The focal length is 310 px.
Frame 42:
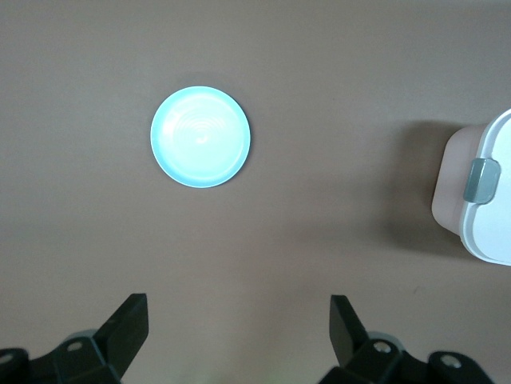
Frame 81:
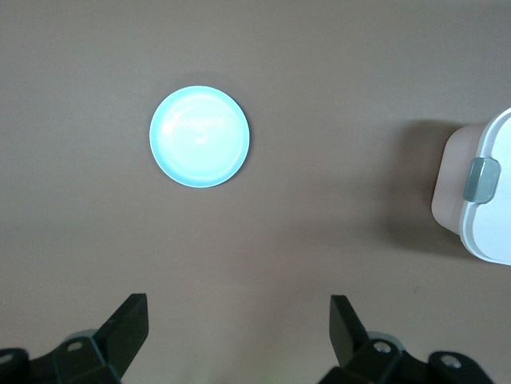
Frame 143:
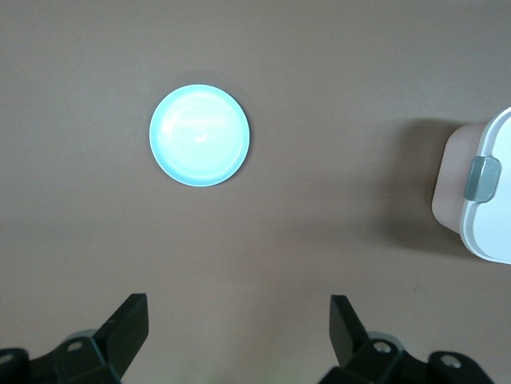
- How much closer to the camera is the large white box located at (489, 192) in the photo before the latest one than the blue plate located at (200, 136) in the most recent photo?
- 13.9 cm.
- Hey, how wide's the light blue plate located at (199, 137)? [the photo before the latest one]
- ~18.8 cm.
